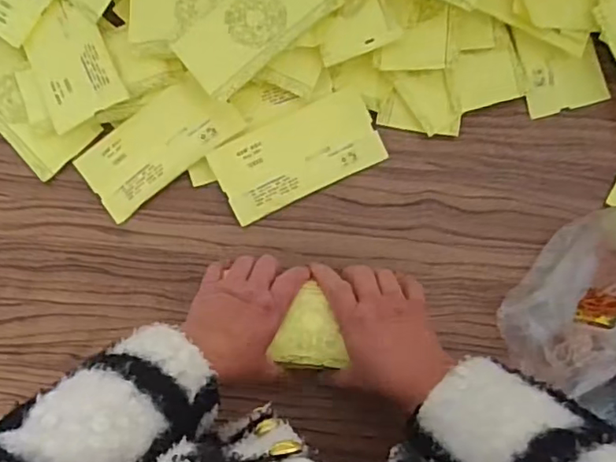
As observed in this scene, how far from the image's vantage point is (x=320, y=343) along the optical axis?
1.723 feet

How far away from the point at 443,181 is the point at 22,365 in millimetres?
489

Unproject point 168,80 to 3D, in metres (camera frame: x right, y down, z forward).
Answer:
(-0.150, -0.161, 0.605)

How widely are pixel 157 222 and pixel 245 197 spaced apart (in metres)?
0.099

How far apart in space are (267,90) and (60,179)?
0.247m

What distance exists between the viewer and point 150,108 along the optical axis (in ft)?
1.993

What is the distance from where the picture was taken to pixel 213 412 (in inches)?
17.45

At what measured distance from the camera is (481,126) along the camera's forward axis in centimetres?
63.4

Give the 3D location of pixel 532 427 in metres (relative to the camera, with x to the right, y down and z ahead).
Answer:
(0.152, 0.133, 0.386)

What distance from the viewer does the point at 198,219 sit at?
1.954 feet

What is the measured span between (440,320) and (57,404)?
37.2 centimetres

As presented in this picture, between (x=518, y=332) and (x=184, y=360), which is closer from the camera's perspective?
(x=184, y=360)

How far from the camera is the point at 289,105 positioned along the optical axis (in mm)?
611

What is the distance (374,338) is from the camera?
0.492 meters

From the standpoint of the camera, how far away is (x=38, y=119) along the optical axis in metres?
0.603

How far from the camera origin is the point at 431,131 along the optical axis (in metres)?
0.621

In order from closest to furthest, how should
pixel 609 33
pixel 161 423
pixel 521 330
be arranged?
1. pixel 161 423
2. pixel 521 330
3. pixel 609 33

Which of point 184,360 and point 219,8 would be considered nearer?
point 184,360

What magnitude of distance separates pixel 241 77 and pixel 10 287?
1.104 ft

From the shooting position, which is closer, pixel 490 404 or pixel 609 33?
pixel 490 404

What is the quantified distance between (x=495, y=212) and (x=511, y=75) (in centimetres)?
14.8

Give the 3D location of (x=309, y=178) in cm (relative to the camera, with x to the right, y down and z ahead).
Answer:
(0.1, -5.5, 60.6)

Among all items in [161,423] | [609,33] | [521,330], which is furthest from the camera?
[609,33]
